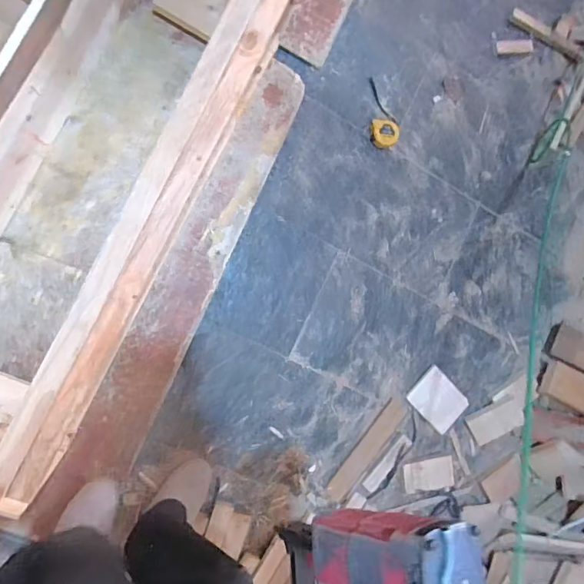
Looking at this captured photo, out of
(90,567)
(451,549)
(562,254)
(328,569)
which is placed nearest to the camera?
(451,549)

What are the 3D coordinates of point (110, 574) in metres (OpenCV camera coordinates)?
(-0.189, 0.293, 0.461)

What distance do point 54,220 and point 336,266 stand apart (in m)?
0.642

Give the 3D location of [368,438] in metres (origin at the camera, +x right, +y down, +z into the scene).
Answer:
(0.194, 0.372, 1.128)

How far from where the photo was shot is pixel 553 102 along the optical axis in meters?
1.228

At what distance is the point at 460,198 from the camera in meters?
1.178

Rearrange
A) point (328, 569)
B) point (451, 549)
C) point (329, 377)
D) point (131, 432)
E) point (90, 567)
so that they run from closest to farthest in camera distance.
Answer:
point (451, 549)
point (328, 569)
point (90, 567)
point (131, 432)
point (329, 377)

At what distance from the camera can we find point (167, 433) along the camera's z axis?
1.014 metres

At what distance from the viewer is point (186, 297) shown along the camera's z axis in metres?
0.998

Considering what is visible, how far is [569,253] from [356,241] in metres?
0.648

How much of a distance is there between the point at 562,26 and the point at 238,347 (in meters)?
1.197

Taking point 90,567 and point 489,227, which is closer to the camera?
point 90,567

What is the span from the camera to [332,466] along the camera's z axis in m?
1.098

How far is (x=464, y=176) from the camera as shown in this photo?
118.7 centimetres

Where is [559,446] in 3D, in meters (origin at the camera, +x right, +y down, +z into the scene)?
(0.726, 0.421, 1.207)

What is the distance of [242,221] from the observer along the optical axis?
103.9 centimetres

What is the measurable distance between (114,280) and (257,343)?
44.6 cm

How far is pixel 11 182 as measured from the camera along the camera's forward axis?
0.847m

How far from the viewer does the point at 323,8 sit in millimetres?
1061

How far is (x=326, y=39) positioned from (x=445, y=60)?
1.075ft

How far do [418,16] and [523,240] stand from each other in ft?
2.141

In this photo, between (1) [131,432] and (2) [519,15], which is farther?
(2) [519,15]

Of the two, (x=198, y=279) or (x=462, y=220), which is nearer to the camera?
(x=198, y=279)
